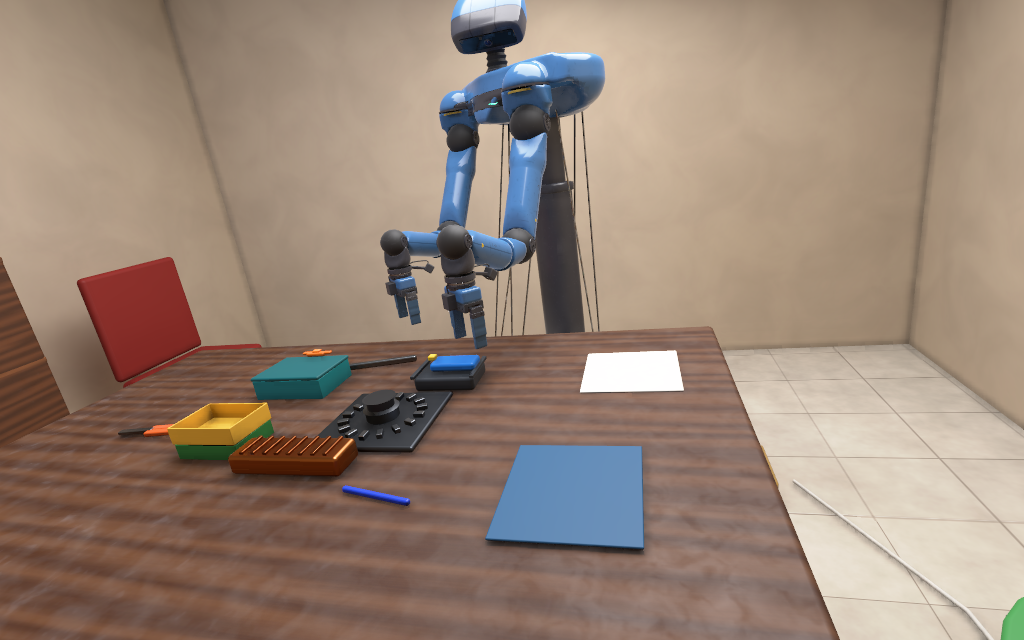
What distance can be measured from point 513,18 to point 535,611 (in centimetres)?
148.8

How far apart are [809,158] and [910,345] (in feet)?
3.643

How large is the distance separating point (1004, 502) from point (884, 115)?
5.615 ft

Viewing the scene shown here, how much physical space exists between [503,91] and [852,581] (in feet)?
5.339

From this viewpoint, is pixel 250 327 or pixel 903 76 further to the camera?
pixel 250 327

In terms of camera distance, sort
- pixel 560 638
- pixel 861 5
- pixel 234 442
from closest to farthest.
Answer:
pixel 560 638 < pixel 234 442 < pixel 861 5

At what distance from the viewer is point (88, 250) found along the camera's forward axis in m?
2.460

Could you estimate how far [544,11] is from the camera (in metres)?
2.514

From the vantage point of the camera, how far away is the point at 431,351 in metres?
1.376

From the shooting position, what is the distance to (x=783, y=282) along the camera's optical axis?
2.677m

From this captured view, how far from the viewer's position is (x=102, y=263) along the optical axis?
252.1 cm

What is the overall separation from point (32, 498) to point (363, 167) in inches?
94.57

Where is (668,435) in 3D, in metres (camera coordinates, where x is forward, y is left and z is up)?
(0.840, -0.259, -0.191)

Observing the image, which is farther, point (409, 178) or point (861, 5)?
point (409, 178)

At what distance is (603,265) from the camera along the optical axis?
9.386 feet

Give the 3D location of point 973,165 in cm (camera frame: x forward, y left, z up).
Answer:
(205.4, -186.5, 62.4)

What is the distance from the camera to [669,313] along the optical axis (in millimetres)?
2866

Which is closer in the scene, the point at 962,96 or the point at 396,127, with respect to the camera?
the point at 962,96

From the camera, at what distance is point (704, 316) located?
9.277 ft

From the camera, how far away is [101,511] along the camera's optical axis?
2.786 feet

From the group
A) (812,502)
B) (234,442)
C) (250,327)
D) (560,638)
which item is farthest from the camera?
(250,327)

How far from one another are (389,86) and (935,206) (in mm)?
2769

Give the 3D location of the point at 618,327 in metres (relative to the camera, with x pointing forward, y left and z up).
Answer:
(2.960, -0.620, -0.044)
